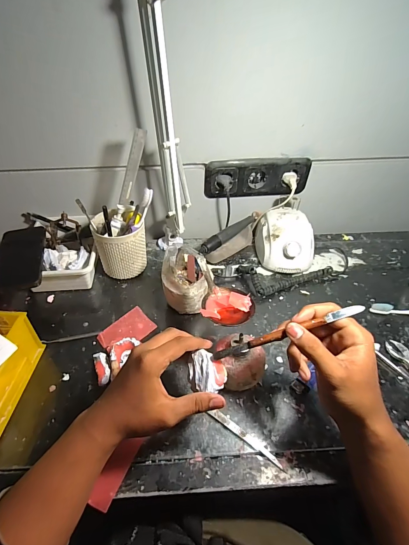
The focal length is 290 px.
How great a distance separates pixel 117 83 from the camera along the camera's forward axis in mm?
485

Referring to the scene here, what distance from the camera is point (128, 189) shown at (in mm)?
532

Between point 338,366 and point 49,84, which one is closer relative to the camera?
point 338,366

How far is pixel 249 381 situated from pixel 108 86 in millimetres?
516

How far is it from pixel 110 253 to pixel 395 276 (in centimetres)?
56.2

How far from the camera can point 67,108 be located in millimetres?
504

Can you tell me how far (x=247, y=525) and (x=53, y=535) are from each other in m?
0.23

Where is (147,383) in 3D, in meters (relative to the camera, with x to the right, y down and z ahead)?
(-0.062, 0.119, 0.305)

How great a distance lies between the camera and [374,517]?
0.32m

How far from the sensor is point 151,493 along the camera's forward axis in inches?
12.92

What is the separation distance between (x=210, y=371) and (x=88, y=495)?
18.5cm

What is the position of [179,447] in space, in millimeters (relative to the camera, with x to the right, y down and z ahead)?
(-33, 222, 364)

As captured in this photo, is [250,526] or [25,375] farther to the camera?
[25,375]

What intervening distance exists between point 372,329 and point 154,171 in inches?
19.57

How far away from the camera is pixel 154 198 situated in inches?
24.94

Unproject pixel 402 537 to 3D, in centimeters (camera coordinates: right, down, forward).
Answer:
(19.4, 26.3, 29.6)

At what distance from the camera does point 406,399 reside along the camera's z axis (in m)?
0.43

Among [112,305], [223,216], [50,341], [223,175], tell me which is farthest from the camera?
[223,216]

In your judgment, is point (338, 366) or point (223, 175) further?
point (223, 175)

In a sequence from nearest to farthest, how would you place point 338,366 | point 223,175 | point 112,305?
point 338,366, point 112,305, point 223,175

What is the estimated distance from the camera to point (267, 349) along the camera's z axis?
18.79 inches

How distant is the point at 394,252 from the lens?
671 millimetres

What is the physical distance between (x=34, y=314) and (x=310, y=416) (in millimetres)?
496
